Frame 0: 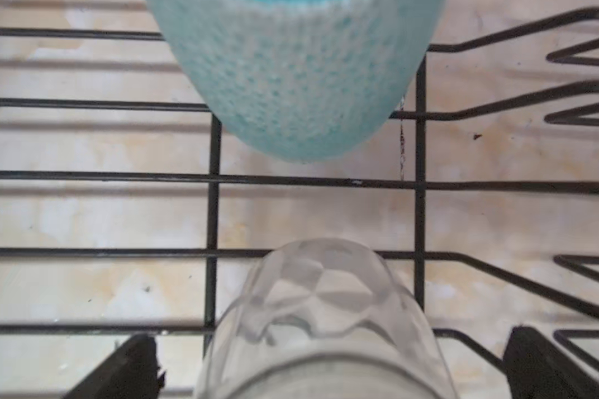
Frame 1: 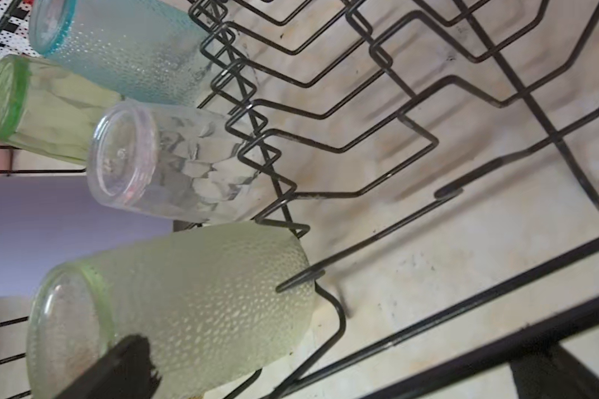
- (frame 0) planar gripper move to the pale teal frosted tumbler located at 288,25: 0.005 metres to the left, 0.079 metres up
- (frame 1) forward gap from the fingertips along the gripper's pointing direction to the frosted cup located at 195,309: 0.047 metres
